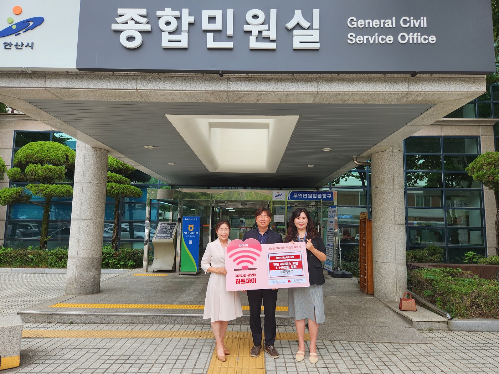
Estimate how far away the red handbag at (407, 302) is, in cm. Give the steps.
Edge pixels: (407, 291), (407, 310)
Physical size ≈ 33.2 cm
Apparent size = 310 - 291 = 19 px
Focal length ≈ 330 px
Depth = focal length × physical size / apparent size = 330 × 33.2 / 19 = 576.6 cm
